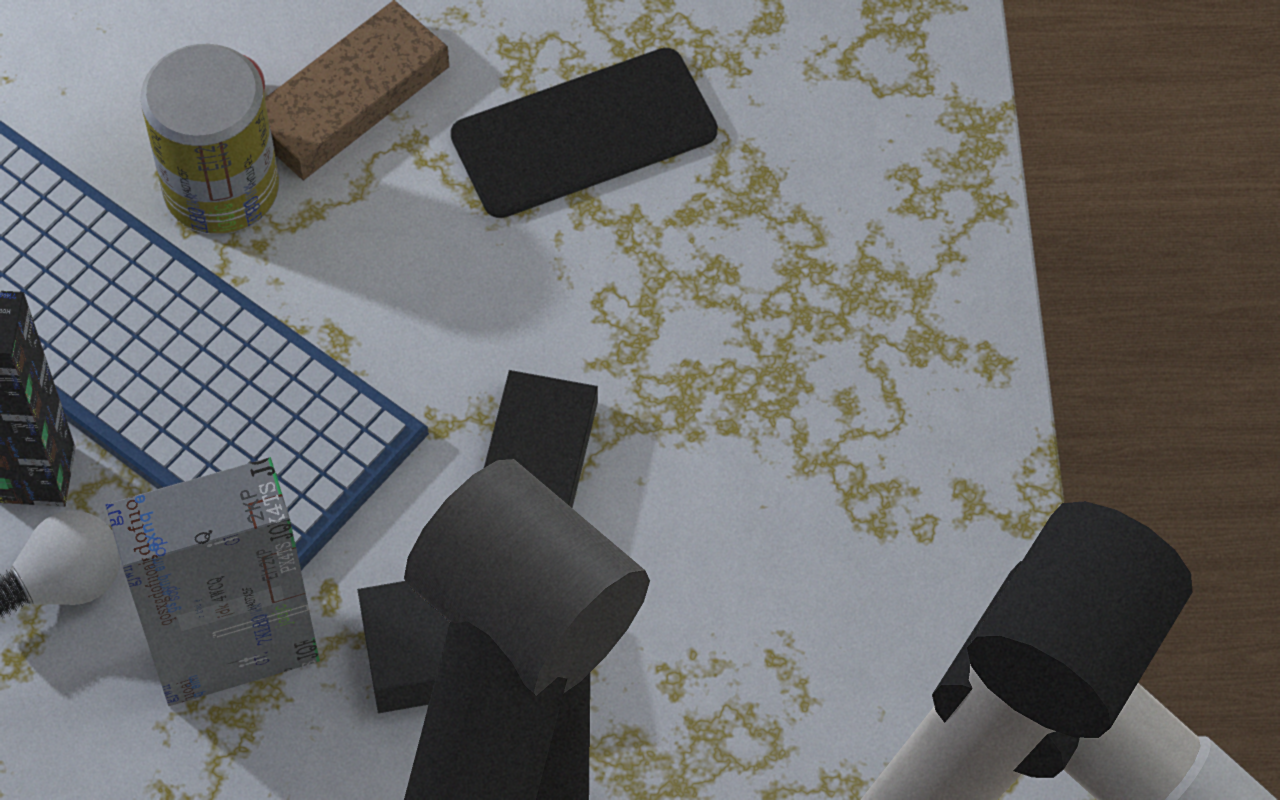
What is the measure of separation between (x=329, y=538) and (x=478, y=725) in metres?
0.674

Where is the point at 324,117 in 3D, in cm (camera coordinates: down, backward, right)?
(-18.0, -193.2, -20.1)

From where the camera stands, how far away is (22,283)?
188.0 centimetres

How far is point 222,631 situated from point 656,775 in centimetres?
26.2

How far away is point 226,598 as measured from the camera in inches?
65.70

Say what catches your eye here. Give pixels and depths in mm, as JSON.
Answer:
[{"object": "can", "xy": [210, 138], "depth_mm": 1824}, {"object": "phone", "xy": [583, 132], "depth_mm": 1948}]

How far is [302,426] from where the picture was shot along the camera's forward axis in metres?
1.834

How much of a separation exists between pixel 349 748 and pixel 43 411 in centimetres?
26.2

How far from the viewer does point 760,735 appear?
175.8 cm

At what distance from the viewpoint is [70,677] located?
1772mm

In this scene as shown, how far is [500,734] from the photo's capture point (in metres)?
1.150

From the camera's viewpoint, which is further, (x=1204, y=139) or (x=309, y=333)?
(x=1204, y=139)

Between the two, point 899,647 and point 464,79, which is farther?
point 464,79

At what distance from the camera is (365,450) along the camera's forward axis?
1.826 m

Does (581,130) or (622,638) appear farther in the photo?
(581,130)

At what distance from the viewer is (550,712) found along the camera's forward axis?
1.162m

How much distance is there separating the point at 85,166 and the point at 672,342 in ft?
1.298

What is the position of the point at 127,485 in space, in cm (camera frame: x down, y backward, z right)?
(5.2, -183.3, -30.9)
